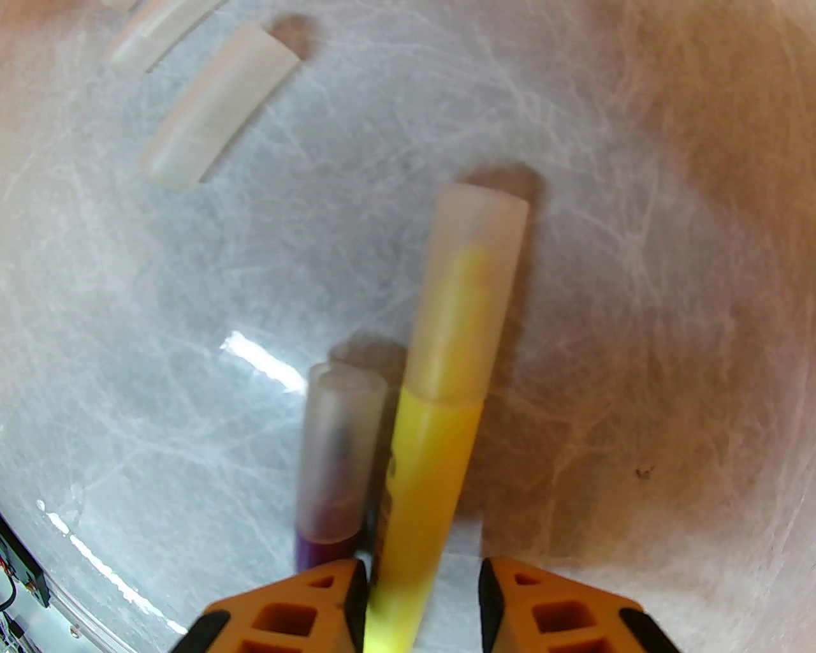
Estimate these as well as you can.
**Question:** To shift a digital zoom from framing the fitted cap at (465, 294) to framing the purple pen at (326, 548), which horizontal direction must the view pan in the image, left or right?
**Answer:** left

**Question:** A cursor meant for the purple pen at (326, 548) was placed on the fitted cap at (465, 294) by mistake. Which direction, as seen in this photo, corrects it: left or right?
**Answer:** left

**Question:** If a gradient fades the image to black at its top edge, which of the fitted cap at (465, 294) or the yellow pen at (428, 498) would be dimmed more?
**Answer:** the fitted cap

